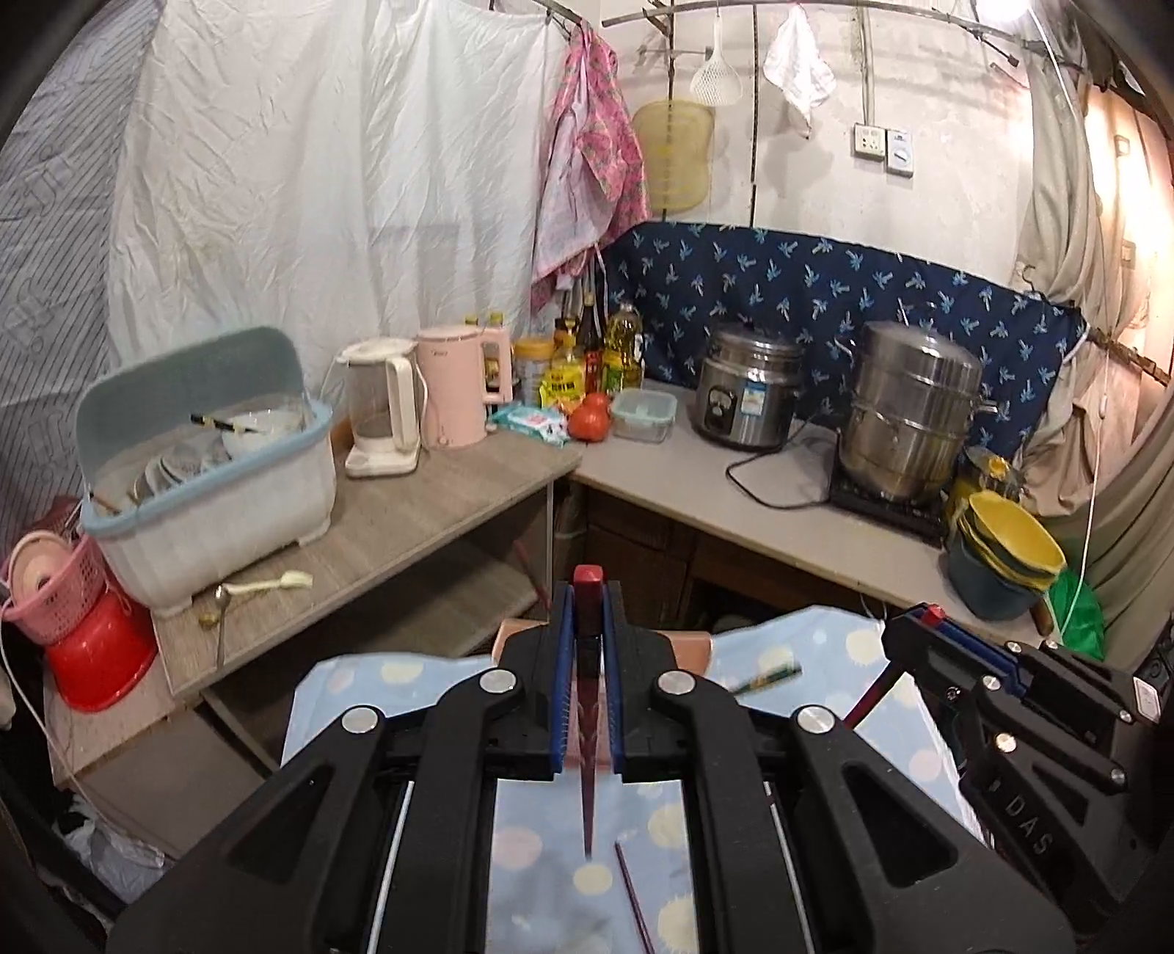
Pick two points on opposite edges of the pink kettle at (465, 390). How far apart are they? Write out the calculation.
Real size ≈ 24.2 cm
Edge pixels: (462, 325), (469, 445)
Size in the image = sqrt((469 - 462)^2 + (445 - 325)^2) = 120 px
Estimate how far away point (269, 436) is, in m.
0.55
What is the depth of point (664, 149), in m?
1.13
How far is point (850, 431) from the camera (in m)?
0.80
